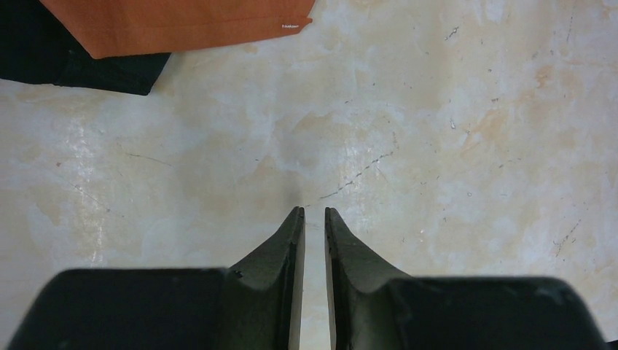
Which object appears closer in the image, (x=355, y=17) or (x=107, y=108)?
(x=107, y=108)

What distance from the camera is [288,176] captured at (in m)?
0.168

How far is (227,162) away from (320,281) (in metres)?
0.086

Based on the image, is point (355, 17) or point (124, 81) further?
point (355, 17)

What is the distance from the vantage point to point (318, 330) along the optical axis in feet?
0.613

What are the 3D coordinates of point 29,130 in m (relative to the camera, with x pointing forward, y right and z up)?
(0.135, -0.124, 0.020)

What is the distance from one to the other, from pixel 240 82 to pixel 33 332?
138 millimetres

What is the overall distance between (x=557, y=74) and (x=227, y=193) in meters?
0.220

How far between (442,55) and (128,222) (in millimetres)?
190

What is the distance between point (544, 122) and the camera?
0.673 feet

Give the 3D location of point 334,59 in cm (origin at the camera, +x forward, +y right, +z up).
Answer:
(16.4, 1.0, 6.0)

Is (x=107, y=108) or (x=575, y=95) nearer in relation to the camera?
(x=107, y=108)

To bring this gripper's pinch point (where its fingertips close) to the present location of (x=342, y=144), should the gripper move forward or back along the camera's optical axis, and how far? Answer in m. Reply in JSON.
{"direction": "forward", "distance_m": 0.023}

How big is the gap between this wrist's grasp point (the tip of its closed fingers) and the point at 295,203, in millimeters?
24

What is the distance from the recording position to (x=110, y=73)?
0.414 feet

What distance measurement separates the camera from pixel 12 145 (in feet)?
0.442

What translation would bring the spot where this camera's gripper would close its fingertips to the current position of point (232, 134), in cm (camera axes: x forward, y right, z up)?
(0.8, -4.1, 4.0)

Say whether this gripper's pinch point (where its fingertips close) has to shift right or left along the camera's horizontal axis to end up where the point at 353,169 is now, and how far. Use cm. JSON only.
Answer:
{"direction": "right", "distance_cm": 2.2}

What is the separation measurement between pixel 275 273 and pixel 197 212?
9.8 cm

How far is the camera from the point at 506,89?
0.635 feet

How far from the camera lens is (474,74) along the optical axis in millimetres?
186

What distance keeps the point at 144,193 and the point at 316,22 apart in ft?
0.393

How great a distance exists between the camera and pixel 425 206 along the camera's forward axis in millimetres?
192

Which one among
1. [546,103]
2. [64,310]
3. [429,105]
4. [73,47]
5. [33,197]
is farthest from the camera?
[546,103]

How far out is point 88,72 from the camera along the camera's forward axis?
0.122 m

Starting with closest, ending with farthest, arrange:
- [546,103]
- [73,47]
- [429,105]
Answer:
[73,47]
[429,105]
[546,103]

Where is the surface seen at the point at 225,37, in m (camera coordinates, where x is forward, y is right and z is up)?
(0.145, -0.041, 0.063)
